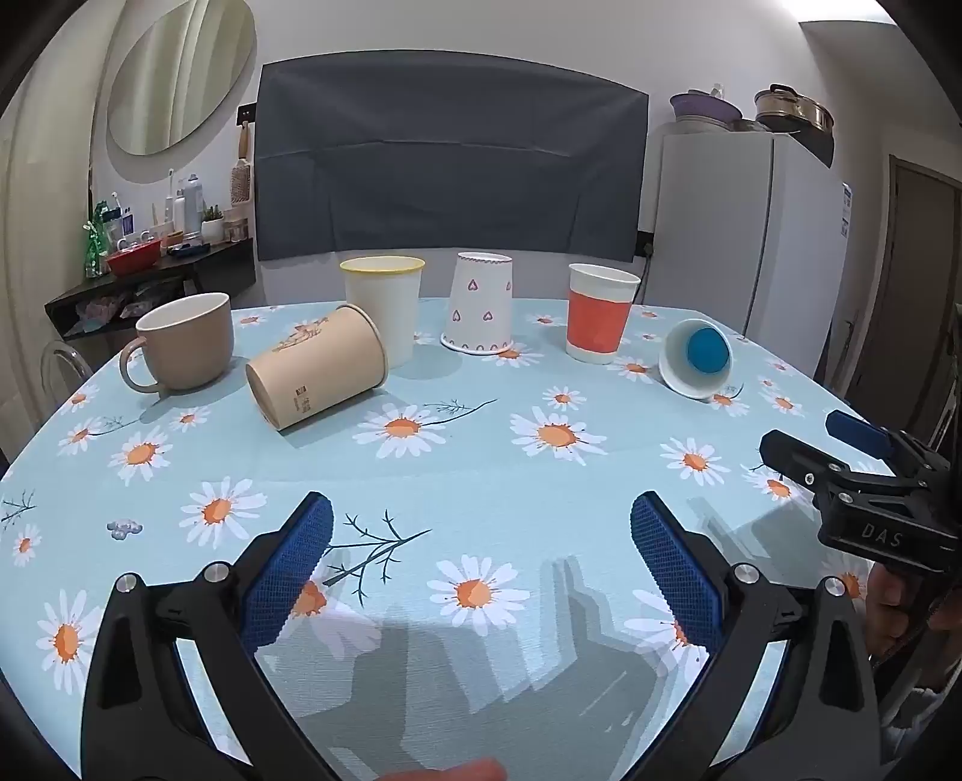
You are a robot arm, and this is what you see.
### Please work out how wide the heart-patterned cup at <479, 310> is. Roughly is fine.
~0.06 m

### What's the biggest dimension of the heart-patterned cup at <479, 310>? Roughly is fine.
~0.10 m

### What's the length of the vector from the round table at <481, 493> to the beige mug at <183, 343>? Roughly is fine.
~0.26 m

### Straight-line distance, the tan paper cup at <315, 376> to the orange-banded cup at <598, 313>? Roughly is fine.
~0.25 m

